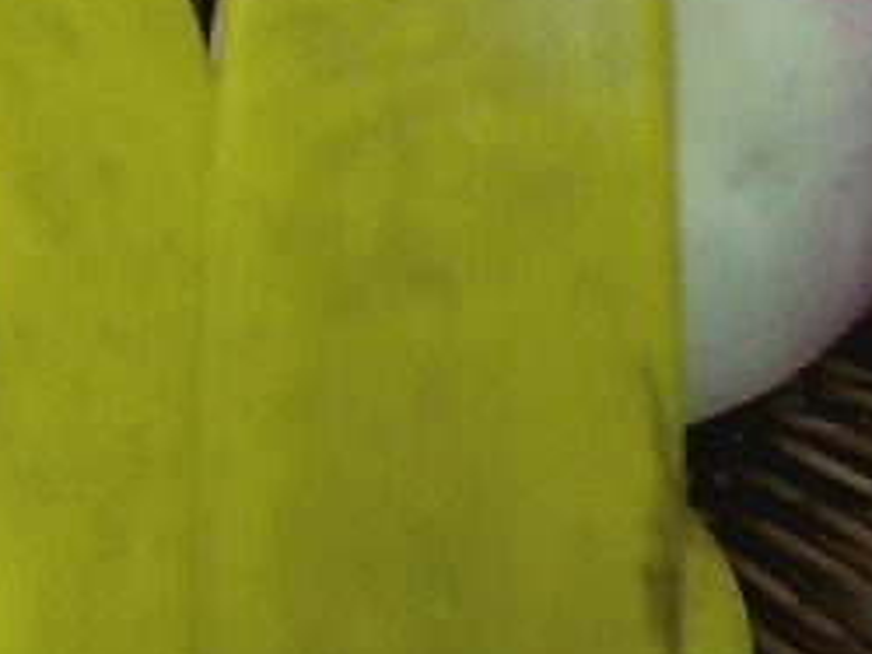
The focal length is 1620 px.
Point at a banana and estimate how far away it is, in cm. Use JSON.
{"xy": [443, 501], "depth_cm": 12.0}
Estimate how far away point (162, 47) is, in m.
0.147
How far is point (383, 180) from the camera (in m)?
0.121
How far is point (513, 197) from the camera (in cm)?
12.0
